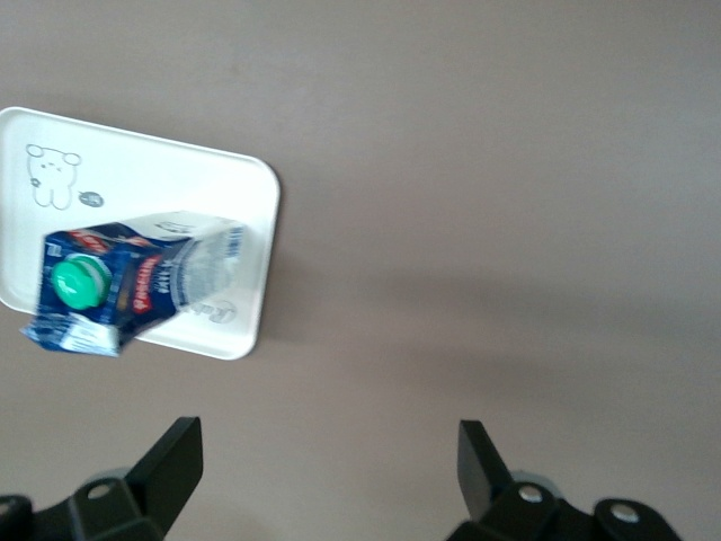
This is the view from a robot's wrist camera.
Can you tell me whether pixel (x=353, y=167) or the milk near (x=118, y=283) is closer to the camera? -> The milk near (x=118, y=283)
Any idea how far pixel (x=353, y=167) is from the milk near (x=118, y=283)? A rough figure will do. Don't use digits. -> Two hundred forty-one millimetres
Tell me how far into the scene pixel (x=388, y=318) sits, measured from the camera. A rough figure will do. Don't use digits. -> Four hundred sixty-two millimetres
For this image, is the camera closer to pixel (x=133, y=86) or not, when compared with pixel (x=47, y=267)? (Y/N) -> N
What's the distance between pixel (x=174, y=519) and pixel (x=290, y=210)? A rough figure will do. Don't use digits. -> Three hundred forty-nine millimetres
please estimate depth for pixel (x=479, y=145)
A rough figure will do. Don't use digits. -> Four hundred nineteen millimetres
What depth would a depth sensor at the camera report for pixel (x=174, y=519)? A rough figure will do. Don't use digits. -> One hundred twenty-eight millimetres
